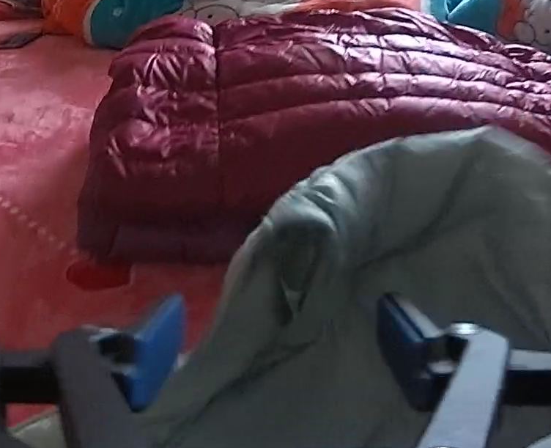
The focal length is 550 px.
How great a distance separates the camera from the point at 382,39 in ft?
1.605

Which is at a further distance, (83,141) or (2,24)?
(2,24)

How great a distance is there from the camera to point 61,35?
108.4cm

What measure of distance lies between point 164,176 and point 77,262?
0.110 metres

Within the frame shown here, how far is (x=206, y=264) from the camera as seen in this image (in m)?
0.401

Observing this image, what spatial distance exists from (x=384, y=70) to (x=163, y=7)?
0.631 meters

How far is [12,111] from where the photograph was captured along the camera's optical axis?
673 millimetres

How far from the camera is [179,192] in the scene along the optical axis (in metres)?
0.362

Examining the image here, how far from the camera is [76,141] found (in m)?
0.600

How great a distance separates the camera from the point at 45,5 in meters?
1.127

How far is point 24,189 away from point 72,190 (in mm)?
52

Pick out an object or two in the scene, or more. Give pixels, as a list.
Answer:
- grey-green padded garment (433, 234)

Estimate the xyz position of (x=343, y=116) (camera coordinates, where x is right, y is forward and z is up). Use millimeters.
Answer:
(47, 378, 75)

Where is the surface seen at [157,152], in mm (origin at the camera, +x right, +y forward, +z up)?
(-79, 364, 47)

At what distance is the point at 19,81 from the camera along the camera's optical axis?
0.791m

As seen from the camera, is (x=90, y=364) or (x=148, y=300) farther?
(x=148, y=300)

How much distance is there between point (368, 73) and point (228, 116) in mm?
117

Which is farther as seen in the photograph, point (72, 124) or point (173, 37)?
point (72, 124)
